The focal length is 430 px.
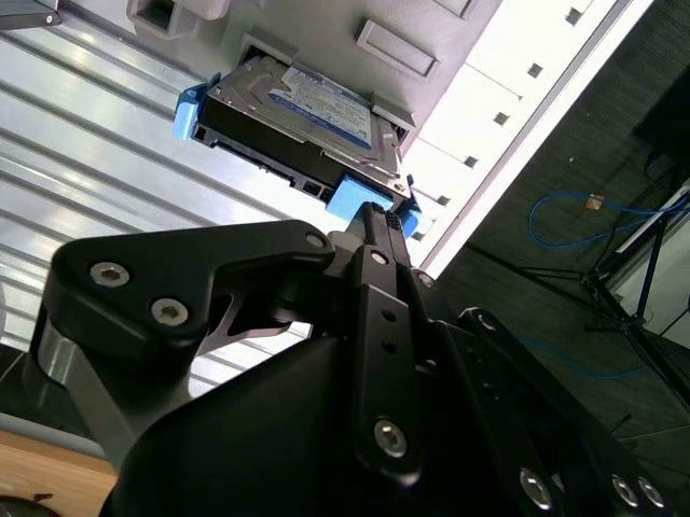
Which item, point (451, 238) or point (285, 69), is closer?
point (285, 69)

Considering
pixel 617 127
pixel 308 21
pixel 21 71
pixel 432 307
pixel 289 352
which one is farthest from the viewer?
pixel 617 127

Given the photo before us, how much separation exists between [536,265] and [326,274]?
1.39 metres

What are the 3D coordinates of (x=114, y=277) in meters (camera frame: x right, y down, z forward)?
(-0.040, 0.004, 0.074)

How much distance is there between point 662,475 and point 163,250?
2.54m

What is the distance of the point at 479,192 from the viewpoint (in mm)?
366

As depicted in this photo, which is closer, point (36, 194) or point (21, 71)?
point (21, 71)

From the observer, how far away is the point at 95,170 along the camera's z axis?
361mm

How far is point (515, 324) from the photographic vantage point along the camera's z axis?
1.47 metres

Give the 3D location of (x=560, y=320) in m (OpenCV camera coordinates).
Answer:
(0.734, 0.219, 1.440)

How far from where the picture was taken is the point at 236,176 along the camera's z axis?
36.1cm

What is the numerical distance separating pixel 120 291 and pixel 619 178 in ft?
4.58

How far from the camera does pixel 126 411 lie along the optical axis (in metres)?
0.07

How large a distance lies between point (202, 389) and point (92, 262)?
1.531ft

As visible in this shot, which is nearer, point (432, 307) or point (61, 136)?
point (432, 307)

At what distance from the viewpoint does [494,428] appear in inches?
2.92

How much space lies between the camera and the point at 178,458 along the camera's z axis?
0.182ft

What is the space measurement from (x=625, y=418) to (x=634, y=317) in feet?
3.10

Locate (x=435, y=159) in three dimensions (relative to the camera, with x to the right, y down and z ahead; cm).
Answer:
(7.4, -7.9, 34.8)

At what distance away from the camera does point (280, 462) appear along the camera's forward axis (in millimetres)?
61

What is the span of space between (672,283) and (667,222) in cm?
19.8

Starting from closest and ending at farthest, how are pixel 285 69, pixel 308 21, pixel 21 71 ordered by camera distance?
pixel 285 69
pixel 308 21
pixel 21 71

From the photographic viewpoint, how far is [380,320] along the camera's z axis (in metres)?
0.09
